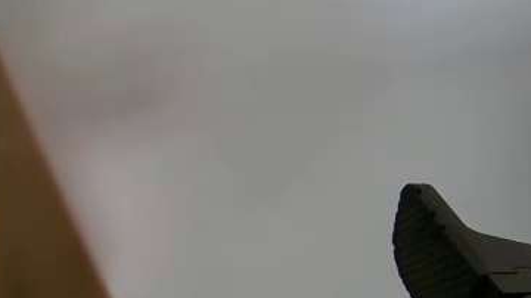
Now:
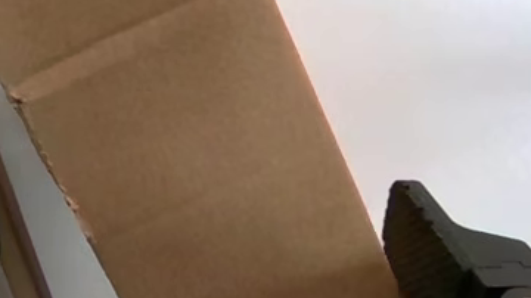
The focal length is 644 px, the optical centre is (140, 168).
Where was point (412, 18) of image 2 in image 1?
[222, 44]
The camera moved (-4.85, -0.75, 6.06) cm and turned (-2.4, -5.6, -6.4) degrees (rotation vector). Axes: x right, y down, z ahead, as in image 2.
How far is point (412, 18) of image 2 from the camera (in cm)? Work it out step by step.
Match in image 1: (222, 44)
Lens distortion: small
Corrected for the turn = (222, 44) rotated by (2.4, 5.6, 6.4) degrees = (303, 27)
Disparity in x = 303 - 412 = -109 px
Pixels from centre = 303 - 140 = 163 px
Depth = (focal length * move right - pixels from centre * move ahead) / disparity = (644 * (-4.85) - 163 * 6.06) / (-109) = (-3123.4 - 987.78) / (-109) = -4111.18 / (-109) = 37.7 cm
